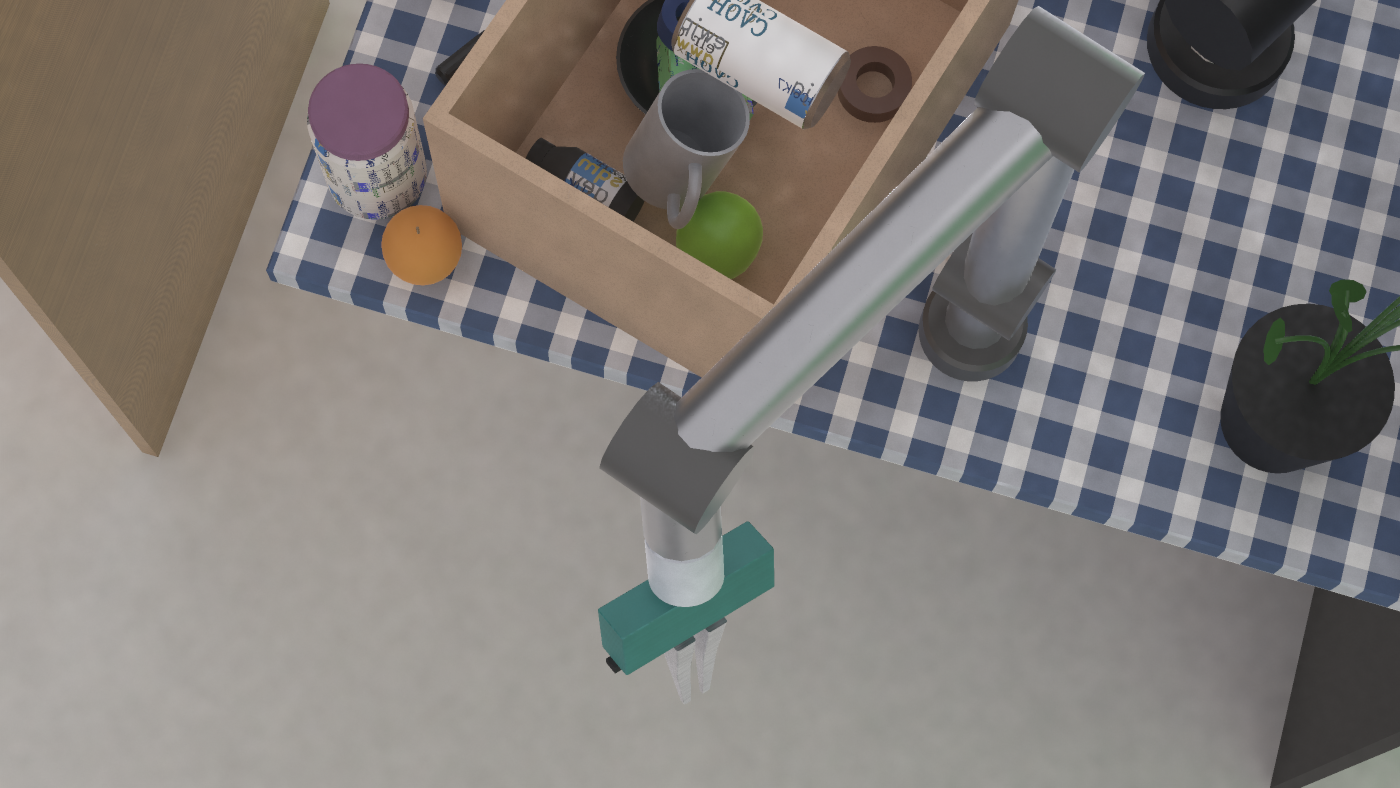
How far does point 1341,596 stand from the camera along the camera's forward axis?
253.1cm

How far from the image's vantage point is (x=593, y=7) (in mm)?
1850

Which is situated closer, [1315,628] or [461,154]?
[461,154]

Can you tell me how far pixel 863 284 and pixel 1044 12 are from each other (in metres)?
0.179

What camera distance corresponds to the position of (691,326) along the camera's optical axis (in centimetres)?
172.2

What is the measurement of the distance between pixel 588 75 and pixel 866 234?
0.660m

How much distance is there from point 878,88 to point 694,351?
0.967 ft

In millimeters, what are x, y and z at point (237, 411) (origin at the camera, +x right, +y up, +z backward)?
(-544, -21, -2696)

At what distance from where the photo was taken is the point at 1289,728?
8.505ft

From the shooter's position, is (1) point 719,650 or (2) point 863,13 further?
(1) point 719,650

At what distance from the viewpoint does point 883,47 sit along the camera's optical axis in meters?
1.889

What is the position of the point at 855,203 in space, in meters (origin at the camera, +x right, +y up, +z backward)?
(0.111, 0.136, -1.637)

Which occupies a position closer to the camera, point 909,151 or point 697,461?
point 697,461

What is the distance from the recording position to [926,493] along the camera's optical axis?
2.690 m

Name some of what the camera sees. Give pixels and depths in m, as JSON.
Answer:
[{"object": "mug", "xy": [696, 125], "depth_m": 1.801}, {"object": "can", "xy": [763, 56], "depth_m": 1.681}]

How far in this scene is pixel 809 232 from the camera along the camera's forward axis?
6.108 ft

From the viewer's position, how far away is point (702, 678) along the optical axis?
154.8 cm

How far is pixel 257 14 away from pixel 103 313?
1.395ft
